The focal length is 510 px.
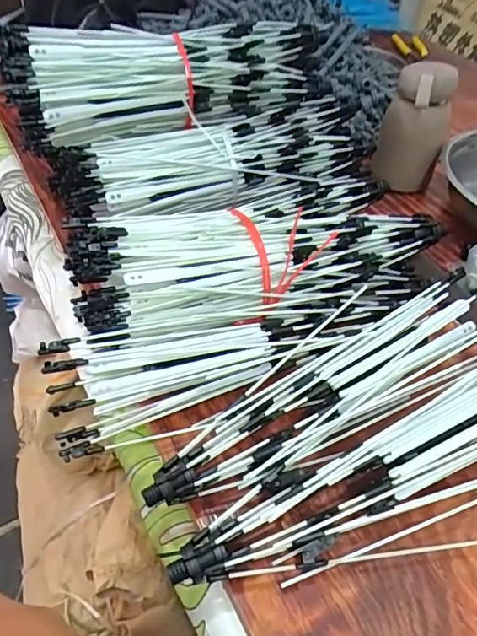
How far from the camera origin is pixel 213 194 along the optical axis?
1.768ft

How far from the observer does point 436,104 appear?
60.0 centimetres

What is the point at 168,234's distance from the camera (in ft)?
1.423

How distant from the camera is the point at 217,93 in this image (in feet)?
1.743

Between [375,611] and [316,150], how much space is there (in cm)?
43.3

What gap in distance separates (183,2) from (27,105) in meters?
0.702

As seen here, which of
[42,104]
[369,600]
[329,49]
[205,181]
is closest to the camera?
[369,600]

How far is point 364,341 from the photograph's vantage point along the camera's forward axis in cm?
41.6

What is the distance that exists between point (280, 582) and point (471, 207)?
47.8 centimetres

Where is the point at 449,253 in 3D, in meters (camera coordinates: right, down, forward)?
(0.249, -0.076, 0.600)

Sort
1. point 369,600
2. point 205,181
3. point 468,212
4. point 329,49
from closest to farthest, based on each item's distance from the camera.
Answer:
point 369,600
point 205,181
point 468,212
point 329,49

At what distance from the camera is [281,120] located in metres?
0.556

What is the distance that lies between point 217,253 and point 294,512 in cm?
21.1

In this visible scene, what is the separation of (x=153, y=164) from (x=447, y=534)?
0.411m

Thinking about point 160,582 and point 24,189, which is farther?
point 24,189

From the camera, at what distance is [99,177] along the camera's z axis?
1.636 ft

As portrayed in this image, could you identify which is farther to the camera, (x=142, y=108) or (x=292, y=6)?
(x=292, y=6)

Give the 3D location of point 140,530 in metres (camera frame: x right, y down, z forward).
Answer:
(-0.110, 0.239, 0.571)

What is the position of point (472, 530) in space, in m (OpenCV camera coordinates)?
(0.165, 0.150, 0.359)

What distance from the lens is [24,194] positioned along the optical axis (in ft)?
2.158

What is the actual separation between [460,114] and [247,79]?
52.5 cm

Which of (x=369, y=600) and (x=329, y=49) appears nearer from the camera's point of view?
(x=369, y=600)

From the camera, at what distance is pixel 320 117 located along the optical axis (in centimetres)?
56.2
